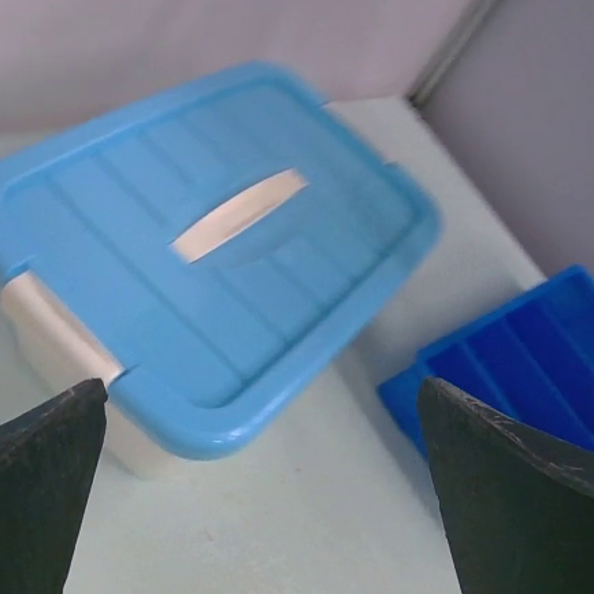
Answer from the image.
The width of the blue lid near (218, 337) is 23.3 centimeters.
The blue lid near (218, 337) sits 33.2 centimeters from the camera.
